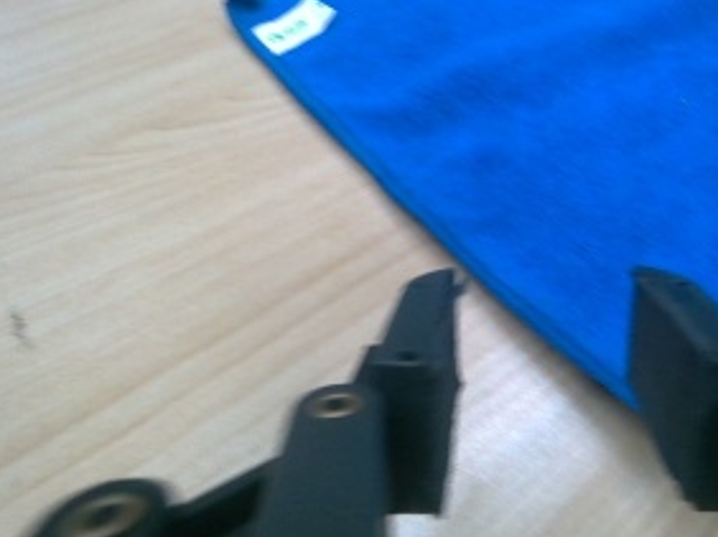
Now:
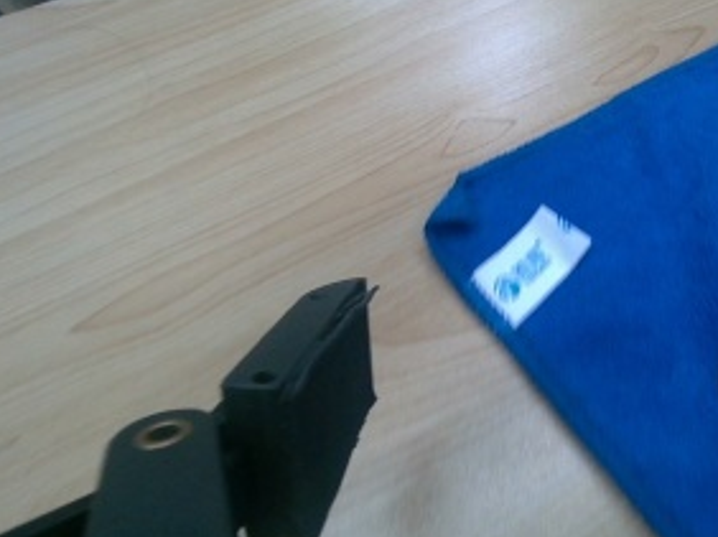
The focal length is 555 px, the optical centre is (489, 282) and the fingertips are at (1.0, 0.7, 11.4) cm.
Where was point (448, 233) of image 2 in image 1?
[240, 3]
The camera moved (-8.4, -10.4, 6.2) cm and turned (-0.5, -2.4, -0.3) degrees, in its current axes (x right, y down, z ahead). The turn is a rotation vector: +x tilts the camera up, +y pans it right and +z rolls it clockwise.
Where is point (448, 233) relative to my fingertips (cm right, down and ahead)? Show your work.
Match in image 1: (240, 3)
Lens distortion: small
With the camera's turn undone = (240, 3) rotated by (0.5, 2.4, 0.3) degrees = (268, 1)
Parallax in y = 1 - 233 = -232 px
Pixels from centre = 1 - 282 = -281 px
Depth = (focal length · move down - pixels from centre · move ahead) / parallax = (555 · (-10.4) - (-281) · 6.2) / (-232) = (-5772 - (-1742.2)) / (-232) = -4029.8 / (-232) = 17.4 cm
Right of the camera = (x - centre x) · depth / focal length = (448 - 489) · 17.4 / 555 = -1.3 cm
Down from the camera = (y - centre y) · depth / focal length = (233 - 282) · 17.4 / 555 = -1.5 cm
Offset = (right, down, depth) - fingertips = (-1.3, -1.5, 17.4) - (1.0, 0.7, 11.4) = (-2.3, -2.2, 6.0) cm
Between the fingers? no
